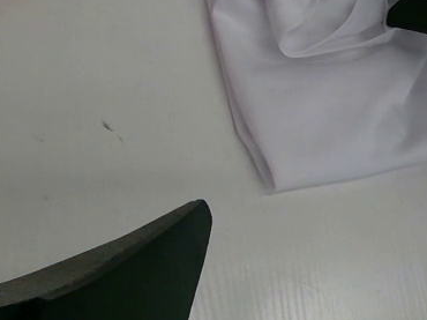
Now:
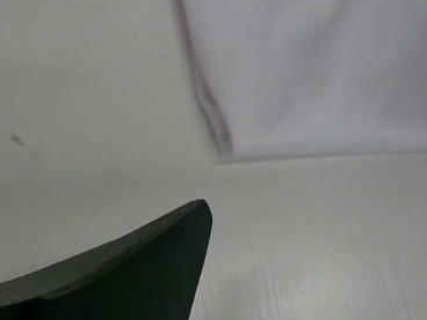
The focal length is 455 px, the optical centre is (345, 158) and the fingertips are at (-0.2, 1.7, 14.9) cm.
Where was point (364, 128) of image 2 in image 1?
[387, 150]
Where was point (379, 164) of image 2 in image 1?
[400, 176]
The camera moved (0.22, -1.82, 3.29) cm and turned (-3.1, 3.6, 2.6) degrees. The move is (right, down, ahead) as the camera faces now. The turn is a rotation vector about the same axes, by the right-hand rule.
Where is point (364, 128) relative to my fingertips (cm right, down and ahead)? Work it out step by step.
Match in image 1: (387, 150)
Lens distortion: small
Corrected for the turn = (387, 150) rotated by (3.1, -3.6, -2.6) degrees = (357, 124)
Disparity in x = 357 - 364 = -7 px, too small to triangulate
Depth by eye ≈ 30.7 cm
Right of the camera = (x - centre x) * depth / focal length = (364 - 345) * 30.7 / 455 = 1.3 cm
Down from the camera = (y - centre y) * depth / focal length = (128 - 158) * 30.7 / 455 = -2.0 cm
From the fingertips = (right, down, depth) - fingertips = (1.3, -2.0, 30.7) - (-0.2, 1.7, 14.9) = (1.5, -3.7, 15.8) cm
Is that point where the fingertips would close? no
